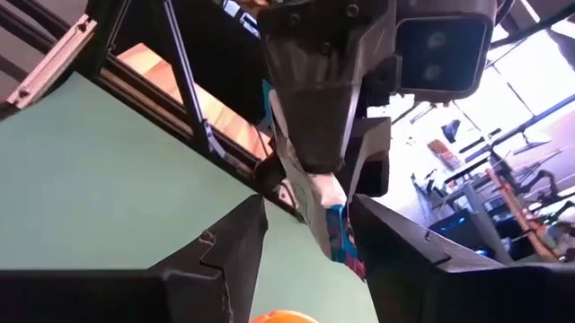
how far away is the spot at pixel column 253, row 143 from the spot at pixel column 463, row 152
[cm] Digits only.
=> 446.5
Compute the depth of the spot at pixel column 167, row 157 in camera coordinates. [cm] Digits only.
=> 48.0
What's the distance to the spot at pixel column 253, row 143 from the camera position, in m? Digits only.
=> 0.638
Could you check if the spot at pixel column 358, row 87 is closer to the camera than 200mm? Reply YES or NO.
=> YES
